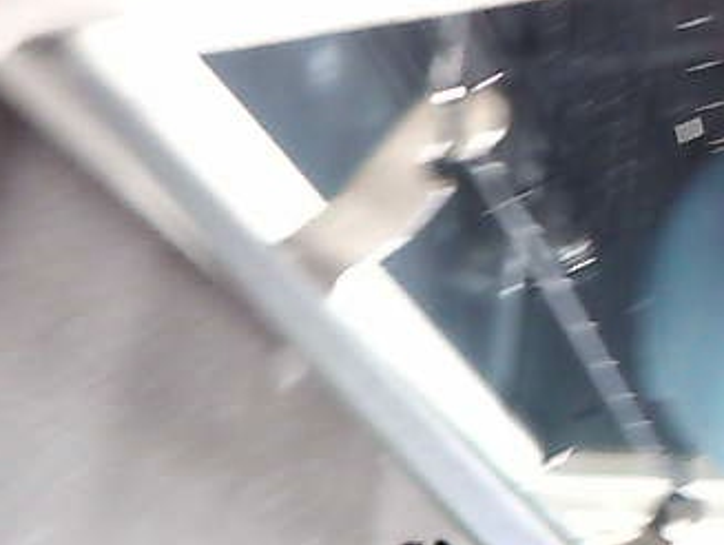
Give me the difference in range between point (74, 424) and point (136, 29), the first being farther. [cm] 6.9
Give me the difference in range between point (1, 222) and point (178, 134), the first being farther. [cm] 5.5
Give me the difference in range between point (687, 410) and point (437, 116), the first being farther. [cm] 8.4
